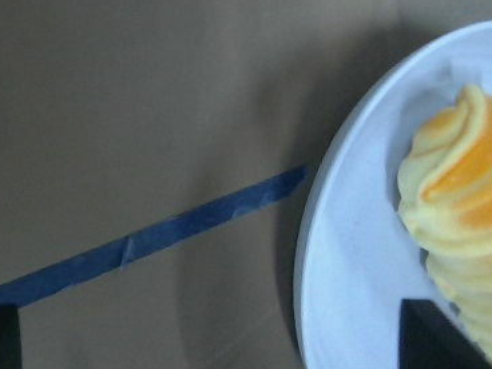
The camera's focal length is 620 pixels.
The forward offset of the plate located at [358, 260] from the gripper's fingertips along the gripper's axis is 10 centimetres.
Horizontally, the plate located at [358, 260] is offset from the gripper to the right.
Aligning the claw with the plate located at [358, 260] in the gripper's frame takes 7 centimetres to the right and 2 centimetres down.
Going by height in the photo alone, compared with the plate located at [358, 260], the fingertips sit lower.
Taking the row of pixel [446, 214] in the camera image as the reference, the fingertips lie below it.
